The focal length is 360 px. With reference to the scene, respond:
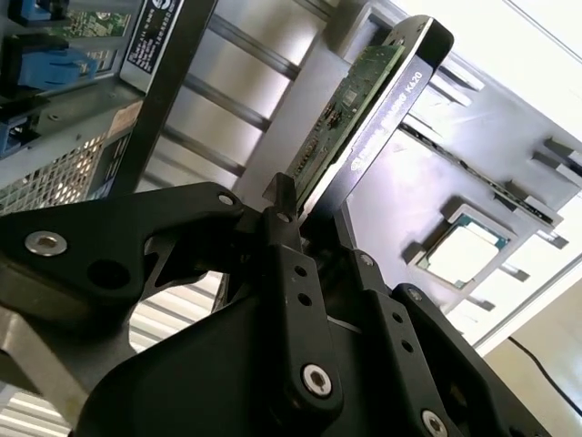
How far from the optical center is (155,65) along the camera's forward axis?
0.700 ft

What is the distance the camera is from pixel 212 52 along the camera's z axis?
22.7 centimetres

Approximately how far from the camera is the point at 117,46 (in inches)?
7.79

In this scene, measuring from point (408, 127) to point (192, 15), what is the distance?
0.150 metres

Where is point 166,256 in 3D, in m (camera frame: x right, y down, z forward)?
(-0.033, 0.010, 0.097)

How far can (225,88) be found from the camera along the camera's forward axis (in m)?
0.238

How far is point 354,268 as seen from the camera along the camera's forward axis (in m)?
0.115

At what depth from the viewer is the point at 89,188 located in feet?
0.697

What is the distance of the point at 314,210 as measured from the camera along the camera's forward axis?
5.41 inches

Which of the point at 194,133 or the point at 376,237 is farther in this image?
the point at 376,237

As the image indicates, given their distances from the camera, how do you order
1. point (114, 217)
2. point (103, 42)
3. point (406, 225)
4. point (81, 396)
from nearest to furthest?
point (81, 396), point (114, 217), point (103, 42), point (406, 225)

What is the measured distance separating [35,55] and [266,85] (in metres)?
0.155

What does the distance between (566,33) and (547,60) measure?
0.016 m

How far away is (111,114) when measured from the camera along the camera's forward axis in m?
0.183

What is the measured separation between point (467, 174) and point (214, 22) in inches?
7.78

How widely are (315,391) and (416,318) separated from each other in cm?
5.7

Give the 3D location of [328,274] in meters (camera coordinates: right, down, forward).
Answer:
(0.014, 0.020, 0.126)

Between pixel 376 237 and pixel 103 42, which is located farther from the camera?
pixel 376 237

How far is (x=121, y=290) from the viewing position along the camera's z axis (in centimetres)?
6.4

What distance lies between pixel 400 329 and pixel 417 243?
20.8cm

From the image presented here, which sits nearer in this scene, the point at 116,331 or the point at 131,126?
the point at 116,331

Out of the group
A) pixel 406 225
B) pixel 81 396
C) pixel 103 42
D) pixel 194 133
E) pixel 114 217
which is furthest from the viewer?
pixel 406 225

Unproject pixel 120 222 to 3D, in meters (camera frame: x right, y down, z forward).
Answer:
(-0.038, 0.001, 0.079)
